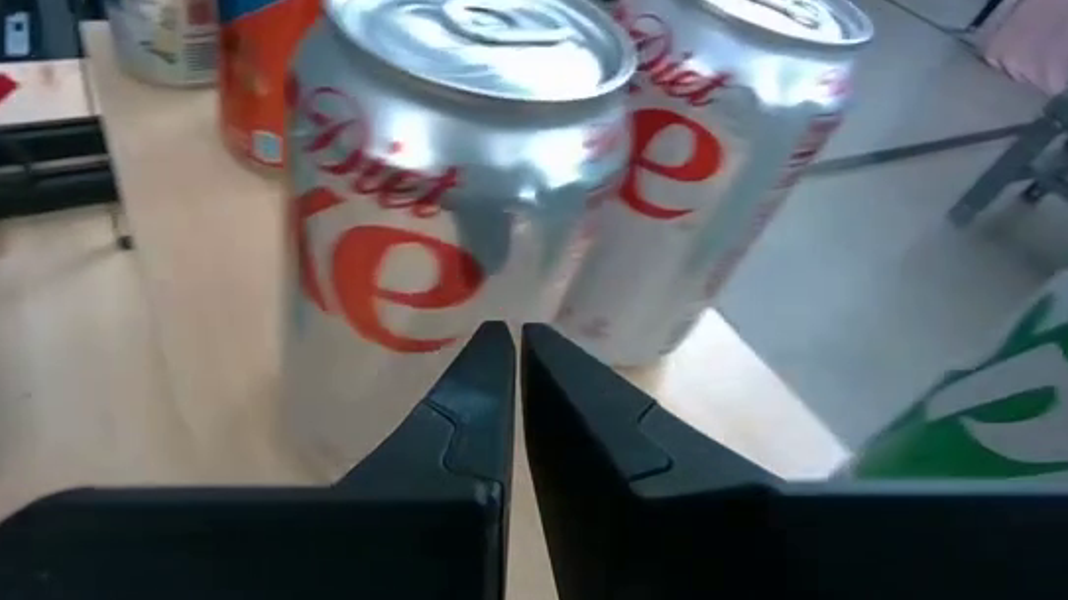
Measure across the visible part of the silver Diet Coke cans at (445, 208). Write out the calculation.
Physical span ≈ 6.0 cm
Opposite edges: (289, 207), (595, 210)
Span in the image = √((595 - 289)² + (210 - 207)²) = 306 px
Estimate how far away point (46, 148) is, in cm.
42.4
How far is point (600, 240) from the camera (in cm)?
18.6
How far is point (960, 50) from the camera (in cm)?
387.0
